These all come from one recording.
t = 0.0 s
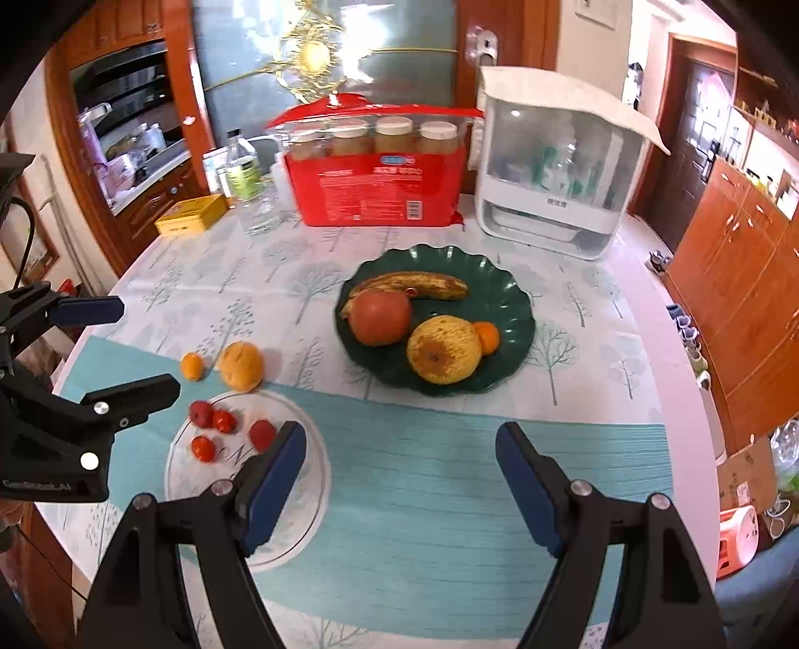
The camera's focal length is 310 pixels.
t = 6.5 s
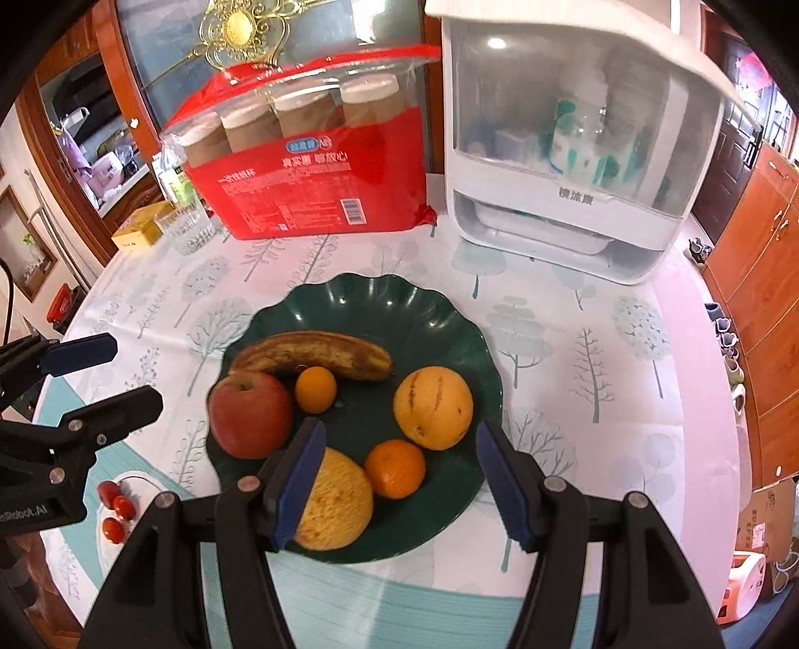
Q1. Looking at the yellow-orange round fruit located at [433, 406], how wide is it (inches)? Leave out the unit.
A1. 2.0

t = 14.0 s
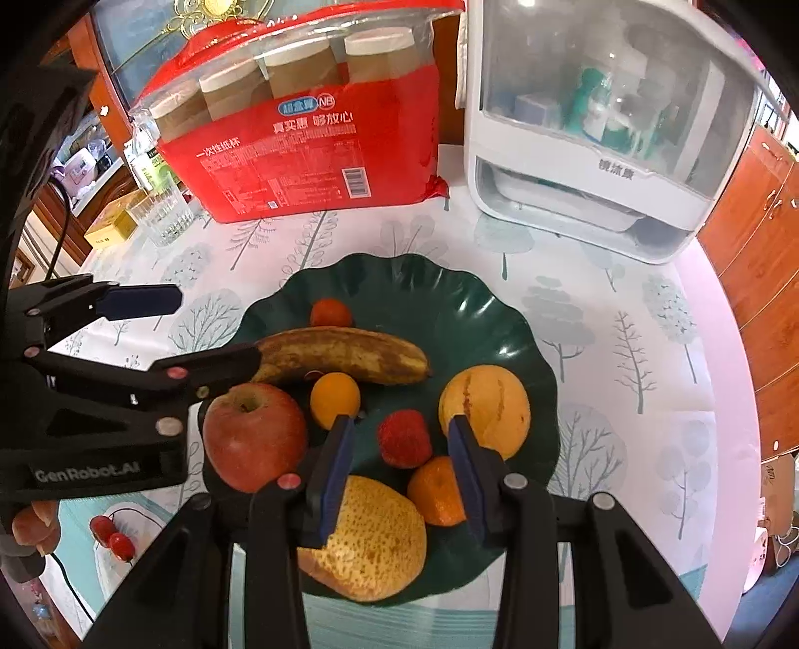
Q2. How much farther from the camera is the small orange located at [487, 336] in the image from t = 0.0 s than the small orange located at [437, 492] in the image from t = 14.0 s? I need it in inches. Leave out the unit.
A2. 6.7

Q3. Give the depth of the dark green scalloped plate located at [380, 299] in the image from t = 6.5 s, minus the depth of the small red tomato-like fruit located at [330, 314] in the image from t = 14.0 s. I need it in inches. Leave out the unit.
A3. 2.5

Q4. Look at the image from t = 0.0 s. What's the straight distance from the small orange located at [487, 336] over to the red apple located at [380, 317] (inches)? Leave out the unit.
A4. 4.4

